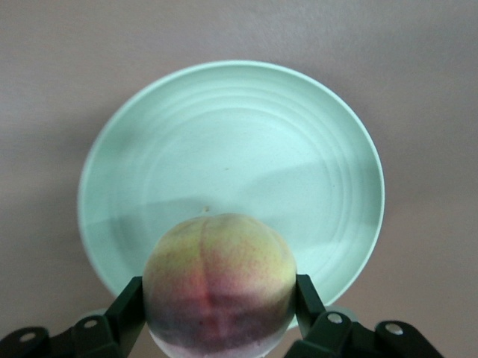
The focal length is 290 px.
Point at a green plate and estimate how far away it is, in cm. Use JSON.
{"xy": [244, 137], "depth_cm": 21.4}
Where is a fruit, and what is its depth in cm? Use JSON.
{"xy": [219, 275], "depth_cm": 13.6}
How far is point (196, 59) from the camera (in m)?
0.199
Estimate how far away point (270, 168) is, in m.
0.223
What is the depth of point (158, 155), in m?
0.211
